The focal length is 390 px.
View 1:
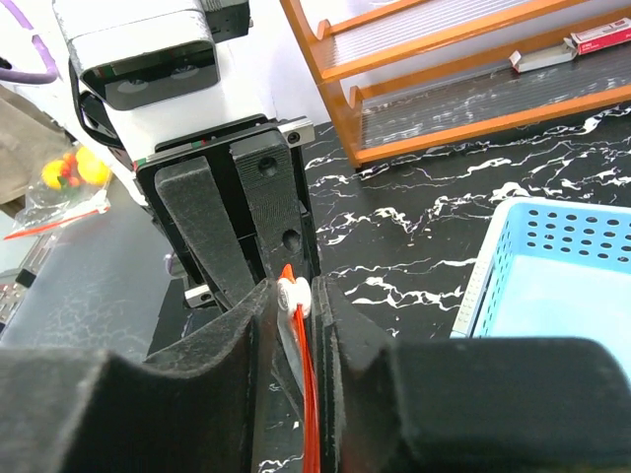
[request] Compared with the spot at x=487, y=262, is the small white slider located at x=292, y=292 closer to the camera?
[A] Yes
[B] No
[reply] A
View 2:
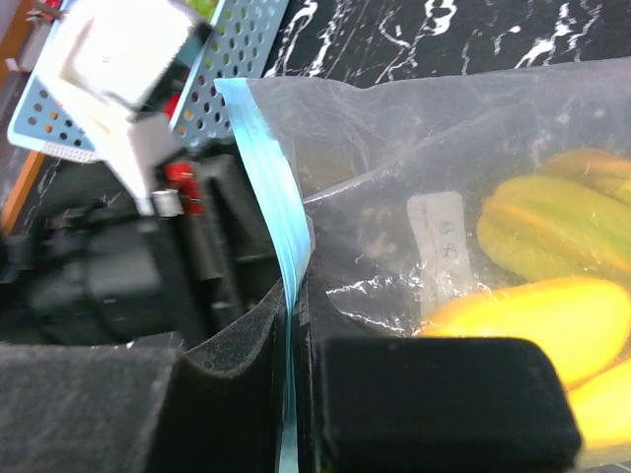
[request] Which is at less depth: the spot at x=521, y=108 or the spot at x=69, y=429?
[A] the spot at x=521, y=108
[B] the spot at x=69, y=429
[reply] B
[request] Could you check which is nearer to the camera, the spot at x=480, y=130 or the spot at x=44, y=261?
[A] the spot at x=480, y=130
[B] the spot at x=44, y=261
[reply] B
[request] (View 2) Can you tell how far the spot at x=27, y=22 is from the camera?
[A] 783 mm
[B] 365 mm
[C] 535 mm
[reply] C
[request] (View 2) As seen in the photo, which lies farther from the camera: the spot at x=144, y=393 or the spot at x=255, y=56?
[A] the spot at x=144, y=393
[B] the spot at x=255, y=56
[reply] B
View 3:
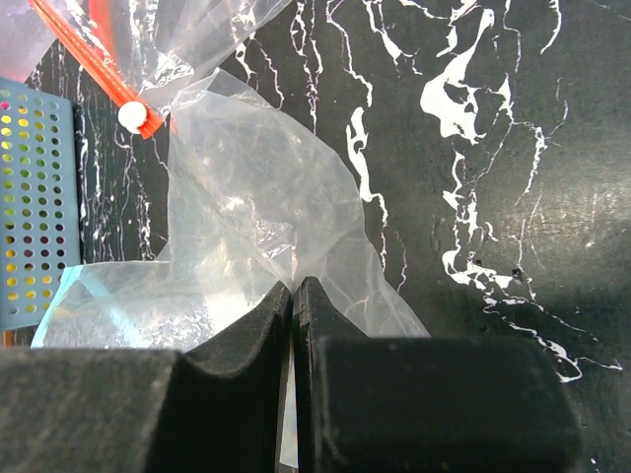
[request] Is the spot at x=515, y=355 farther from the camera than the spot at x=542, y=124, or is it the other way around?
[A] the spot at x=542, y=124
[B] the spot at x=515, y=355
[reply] A
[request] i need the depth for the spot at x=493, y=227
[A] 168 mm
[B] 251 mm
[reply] A
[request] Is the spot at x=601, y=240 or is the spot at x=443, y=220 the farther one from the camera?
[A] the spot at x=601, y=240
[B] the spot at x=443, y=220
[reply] B
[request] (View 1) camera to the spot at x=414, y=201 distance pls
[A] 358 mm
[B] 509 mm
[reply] B
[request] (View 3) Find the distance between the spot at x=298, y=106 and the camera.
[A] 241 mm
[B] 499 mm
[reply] A
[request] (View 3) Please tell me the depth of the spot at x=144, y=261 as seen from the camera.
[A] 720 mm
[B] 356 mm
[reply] B
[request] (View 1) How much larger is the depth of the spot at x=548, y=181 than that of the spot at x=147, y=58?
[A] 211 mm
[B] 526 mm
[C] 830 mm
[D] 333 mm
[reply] D
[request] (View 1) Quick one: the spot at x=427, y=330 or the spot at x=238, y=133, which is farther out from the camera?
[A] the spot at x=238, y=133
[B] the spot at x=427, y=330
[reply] B
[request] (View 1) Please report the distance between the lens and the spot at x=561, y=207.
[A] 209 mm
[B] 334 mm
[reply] B
